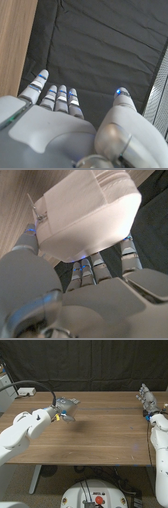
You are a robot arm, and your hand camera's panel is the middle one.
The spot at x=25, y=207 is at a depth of 27.0 cm.
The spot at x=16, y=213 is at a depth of 26.6 cm.
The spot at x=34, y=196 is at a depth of 26.6 cm.
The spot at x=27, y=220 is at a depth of 30.9 cm.
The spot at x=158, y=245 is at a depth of 65.4 cm.
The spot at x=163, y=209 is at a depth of 62.4 cm.
